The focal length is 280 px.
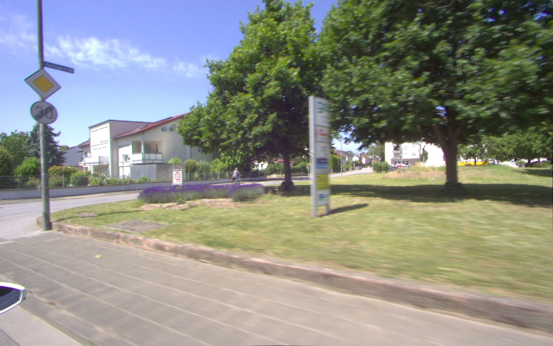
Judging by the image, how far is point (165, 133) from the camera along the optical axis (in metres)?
39.3

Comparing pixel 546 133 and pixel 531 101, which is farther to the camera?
pixel 546 133

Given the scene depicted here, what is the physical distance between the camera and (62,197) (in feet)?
64.1

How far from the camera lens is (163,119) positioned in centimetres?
4447

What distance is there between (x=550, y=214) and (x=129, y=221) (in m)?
10.6

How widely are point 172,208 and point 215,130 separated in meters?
5.70

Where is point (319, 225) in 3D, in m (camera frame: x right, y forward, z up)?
(0.87, 5.76, -0.92)

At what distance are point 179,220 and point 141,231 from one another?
1.16m

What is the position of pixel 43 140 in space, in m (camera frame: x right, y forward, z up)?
(-47.58, 57.60, 7.30)

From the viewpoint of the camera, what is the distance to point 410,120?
8563 mm

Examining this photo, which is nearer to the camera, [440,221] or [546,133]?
[440,221]

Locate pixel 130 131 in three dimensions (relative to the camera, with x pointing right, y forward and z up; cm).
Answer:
(-2259, 4350, 698)

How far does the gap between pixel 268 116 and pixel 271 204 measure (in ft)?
13.4

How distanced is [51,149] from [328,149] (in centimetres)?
7000

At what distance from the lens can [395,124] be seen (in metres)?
8.80

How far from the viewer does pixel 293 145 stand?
1519cm

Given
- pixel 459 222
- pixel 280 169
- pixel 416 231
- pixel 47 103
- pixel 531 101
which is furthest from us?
pixel 280 169

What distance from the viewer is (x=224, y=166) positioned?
3721 centimetres

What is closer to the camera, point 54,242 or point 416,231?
point 416,231

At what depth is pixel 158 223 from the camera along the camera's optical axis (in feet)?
22.6

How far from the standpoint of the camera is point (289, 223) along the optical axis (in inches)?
245

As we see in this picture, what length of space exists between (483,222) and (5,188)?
2597 cm

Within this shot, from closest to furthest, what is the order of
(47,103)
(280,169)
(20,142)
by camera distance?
(47,103) < (280,169) < (20,142)
